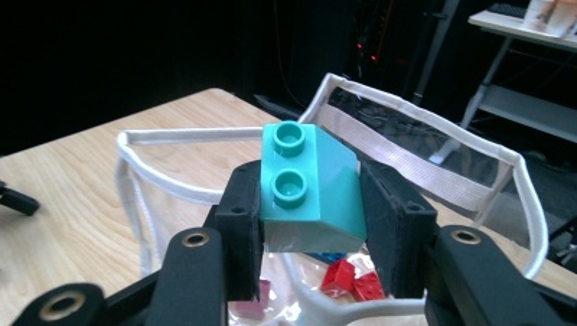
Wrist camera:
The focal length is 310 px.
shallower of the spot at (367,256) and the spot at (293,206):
The spot at (293,206)
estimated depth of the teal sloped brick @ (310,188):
91 millimetres
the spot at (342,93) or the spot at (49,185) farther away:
The spot at (49,185)
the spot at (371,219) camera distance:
92 millimetres
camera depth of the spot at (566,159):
1795 millimetres
